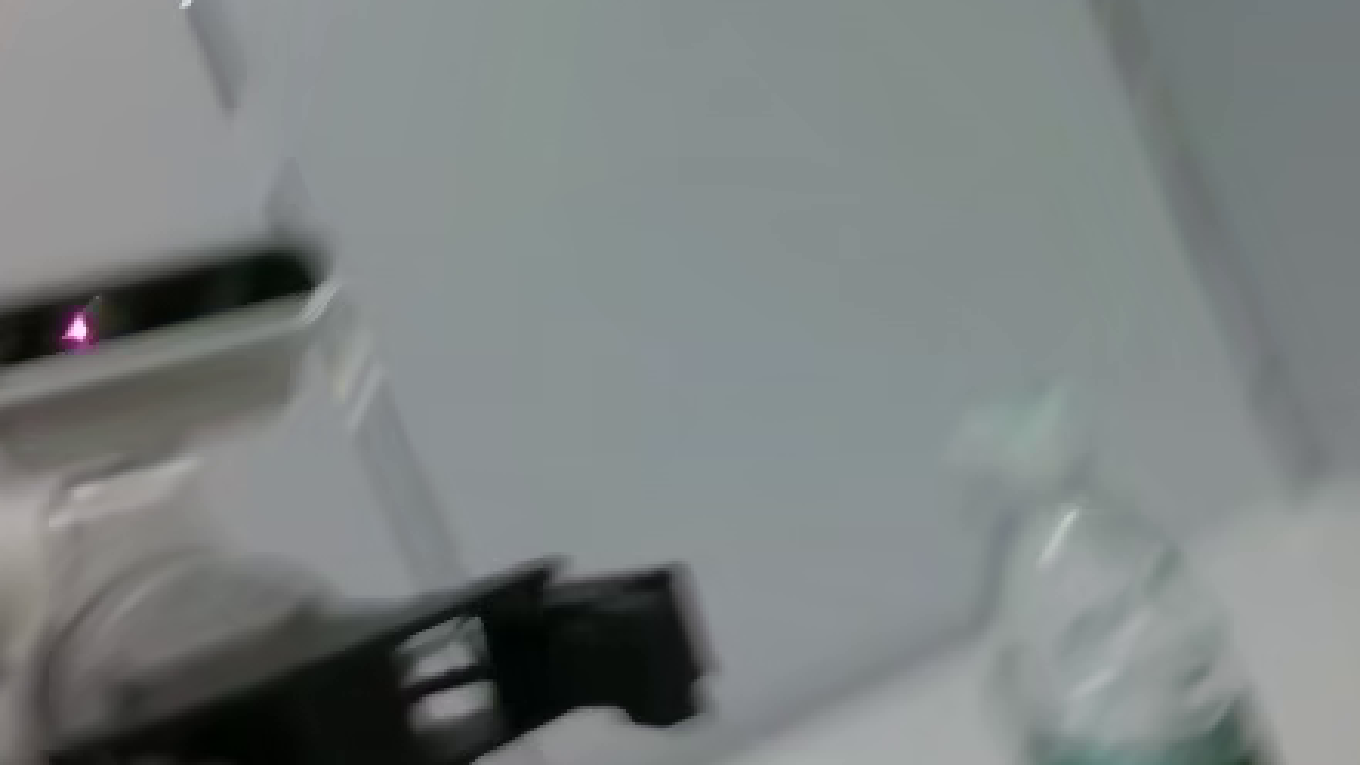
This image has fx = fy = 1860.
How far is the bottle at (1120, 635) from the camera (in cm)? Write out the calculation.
True size ≈ 5.9 cm
Edges: (997, 676), (1217, 603)
Size in pixels = √((1217 - 997)² + (676 - 603)²) = 232 px
Depth = focal length × true size / size in pixels = 1860 × 5.9 / 232 = 47.3 cm
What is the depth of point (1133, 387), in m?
0.913
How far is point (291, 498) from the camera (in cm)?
80.3
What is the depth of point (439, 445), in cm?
82.2
